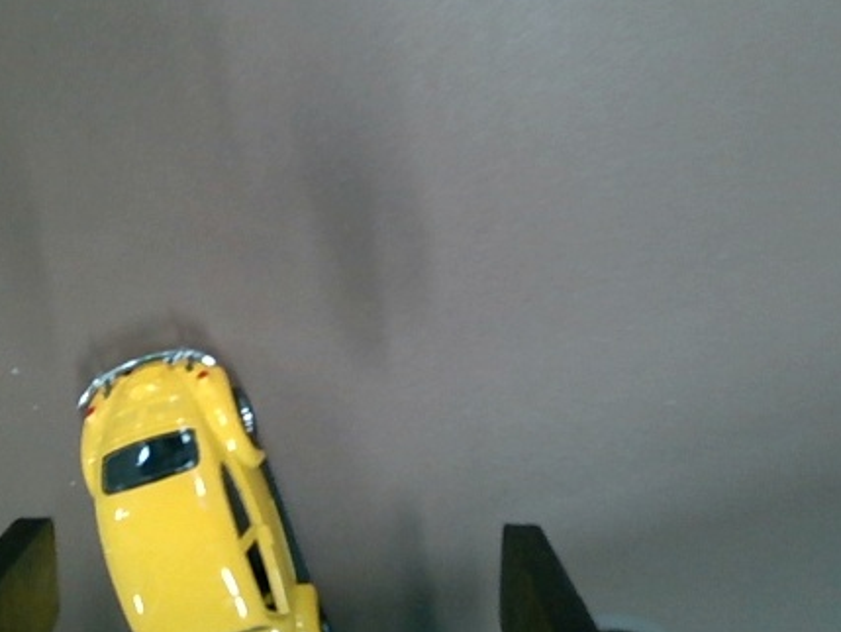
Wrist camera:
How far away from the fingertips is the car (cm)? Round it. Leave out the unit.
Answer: 4
